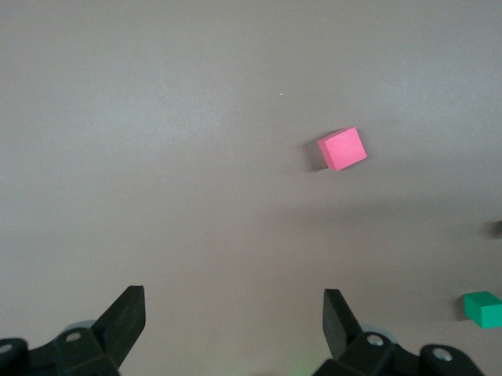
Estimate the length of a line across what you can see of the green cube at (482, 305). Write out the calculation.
Real size ≈ 7.4 cm
Opposite edges: (482, 291), (482, 327)
Apparent size = 327 - 291 = 36 px
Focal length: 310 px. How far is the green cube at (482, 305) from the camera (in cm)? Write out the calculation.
Depth = focal length × real size / apparent size = 310 × 7.4 / 36 = 63.7 cm
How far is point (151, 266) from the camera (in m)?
0.641
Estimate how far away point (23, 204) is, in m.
0.619
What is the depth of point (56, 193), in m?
0.615
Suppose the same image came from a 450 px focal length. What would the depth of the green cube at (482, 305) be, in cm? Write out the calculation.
Depth = focal length × real size / apparent size = 450 × 7.4 / 36 = 92.5 cm
